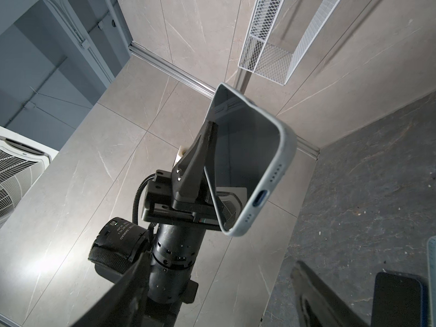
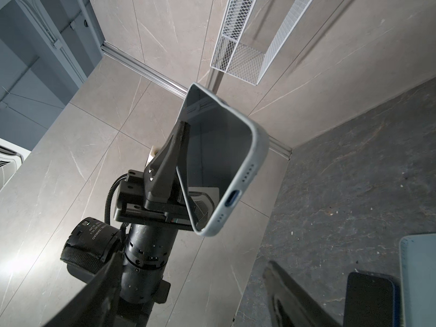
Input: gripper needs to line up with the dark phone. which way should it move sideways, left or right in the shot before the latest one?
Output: Right.
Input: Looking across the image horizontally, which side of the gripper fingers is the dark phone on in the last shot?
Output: Right.
